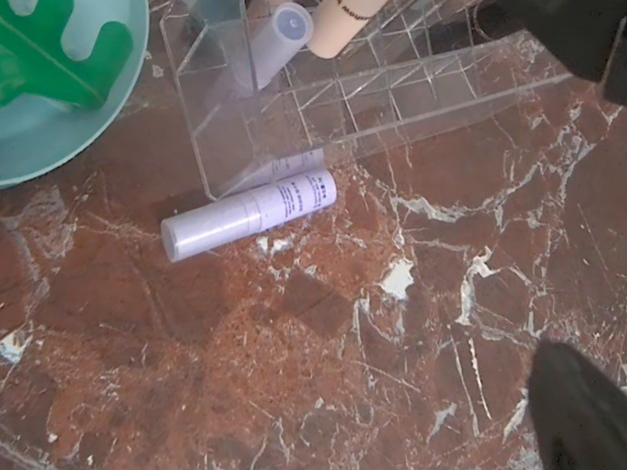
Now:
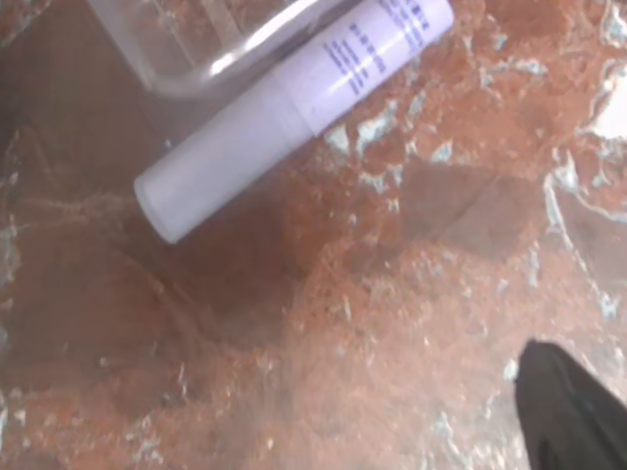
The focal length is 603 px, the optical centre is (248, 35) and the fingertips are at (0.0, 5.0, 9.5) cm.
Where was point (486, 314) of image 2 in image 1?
[313, 367]
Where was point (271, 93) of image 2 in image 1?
[248, 200]
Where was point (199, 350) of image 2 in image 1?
[159, 337]
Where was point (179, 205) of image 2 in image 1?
[188, 238]
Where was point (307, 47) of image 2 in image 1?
[269, 186]
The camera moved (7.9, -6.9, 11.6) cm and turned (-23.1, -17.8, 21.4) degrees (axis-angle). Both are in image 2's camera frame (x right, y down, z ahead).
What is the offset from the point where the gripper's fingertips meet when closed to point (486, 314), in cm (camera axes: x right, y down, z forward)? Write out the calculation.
Same point in image 1: (313, 367)
Lens distortion: small
Without the rotation = (313, 367) rotated by (23.1, 17.8, -21.4) degrees = (569, 39)
Disparity in y = 39 − 314 = -275 px
Pixels from centre = 39 − 35 = 4 px
Depth = (focal length × move down − pixels from centre × move ahead) / disparity = (603 × (-6.9) − 4 × 11.6) / (-275) = (-4160.7 − 46.4) / (-275) = -4207.1 / (-275) = 15.3 cm
Right of the camera ≈ 6.0 cm
Down from the camera ≈ 6.6 cm
From the fingertips = (right, down, depth) − fingertips = (6.0, 6.6, 15.3) − (0.0, 5.0, 9.5) = (6.0, 1.6, 5.8) cm
Between the fingers? no
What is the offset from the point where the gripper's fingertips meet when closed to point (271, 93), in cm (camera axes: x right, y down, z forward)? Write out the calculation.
Same point in image 1: (248, 200)
Lens distortion: small, but non-square pixels can throw off triangulation
Depth ≈ 13.5 cm
Right of the camera = (x − centre x) × depth / focal length = (271 − 248) × 13.5 / 603 = 0.5 cm
Down from the camera = (y − centre y) × depth / focal length = (93 − 35) × 13.5 / 603 = 1.3 cm
From the fingertips = (right, down, depth) − fingertips = (0.5, 1.3, 13.5) − (0.0, 5.0, 9.5) = (0.5, -3.7, 4.0) cm
Between the fingers? no
